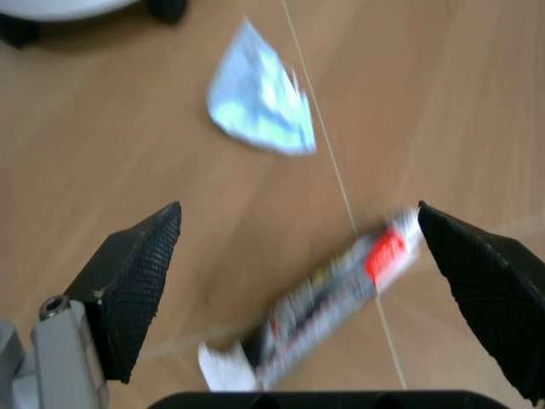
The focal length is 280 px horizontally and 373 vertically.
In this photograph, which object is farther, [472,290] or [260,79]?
[260,79]

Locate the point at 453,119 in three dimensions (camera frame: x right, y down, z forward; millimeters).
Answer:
(223, -80, 333)

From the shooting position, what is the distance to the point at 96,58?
0.39m

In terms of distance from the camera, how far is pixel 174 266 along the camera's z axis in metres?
0.28

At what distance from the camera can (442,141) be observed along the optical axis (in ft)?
1.06

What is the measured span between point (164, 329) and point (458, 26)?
47.6 centimetres

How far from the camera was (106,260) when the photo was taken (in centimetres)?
8.4

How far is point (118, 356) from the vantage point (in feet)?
0.25

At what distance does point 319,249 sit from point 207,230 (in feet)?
0.39

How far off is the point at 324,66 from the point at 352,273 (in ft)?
0.73

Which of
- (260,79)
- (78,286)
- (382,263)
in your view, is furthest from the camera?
(260,79)

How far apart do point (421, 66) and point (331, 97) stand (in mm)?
128

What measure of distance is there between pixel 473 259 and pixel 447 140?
0.28 m

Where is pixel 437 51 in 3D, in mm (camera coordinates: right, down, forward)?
(226, -159, 370)

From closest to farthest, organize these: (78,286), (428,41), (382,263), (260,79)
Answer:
(78,286) < (382,263) < (260,79) < (428,41)

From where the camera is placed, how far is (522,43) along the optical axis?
0.37 meters

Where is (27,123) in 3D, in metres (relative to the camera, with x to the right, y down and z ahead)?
(-0.313, -0.082, 0.350)

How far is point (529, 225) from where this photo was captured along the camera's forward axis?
28.5cm

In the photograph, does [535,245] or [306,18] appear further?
[306,18]

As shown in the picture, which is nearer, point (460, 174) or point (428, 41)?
point (460, 174)

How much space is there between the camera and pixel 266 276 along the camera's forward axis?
275 millimetres

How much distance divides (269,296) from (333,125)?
173 millimetres

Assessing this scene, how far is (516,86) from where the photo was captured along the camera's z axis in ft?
1.14
